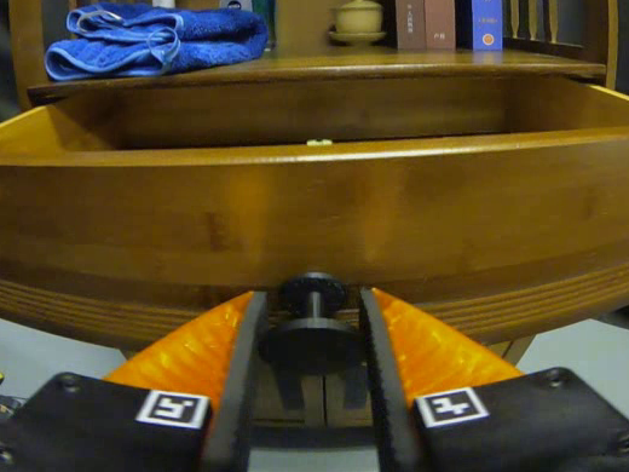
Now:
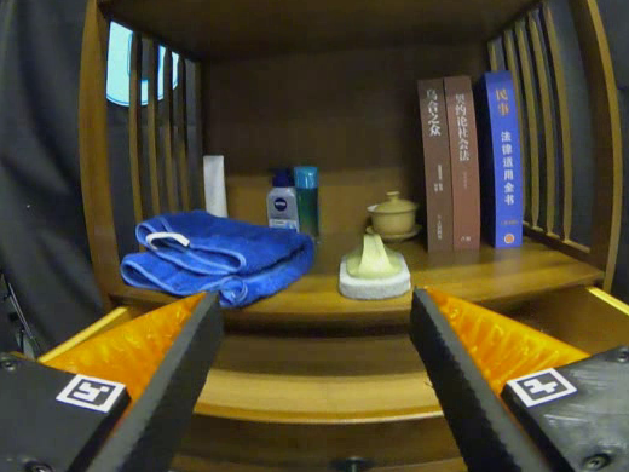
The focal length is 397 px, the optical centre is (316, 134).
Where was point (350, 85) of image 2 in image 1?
out of view
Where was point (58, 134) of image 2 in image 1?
out of view
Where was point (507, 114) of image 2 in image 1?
out of view
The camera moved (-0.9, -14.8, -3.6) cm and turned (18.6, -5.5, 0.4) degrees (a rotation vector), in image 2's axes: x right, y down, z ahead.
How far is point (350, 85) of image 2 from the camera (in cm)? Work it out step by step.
In image 1: out of view, so can't triangulate
Estimated depth ~ 69.4 cm
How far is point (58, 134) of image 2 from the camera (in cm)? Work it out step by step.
In image 1: out of view, so can't triangulate
Estimated depth ~ 106.2 cm
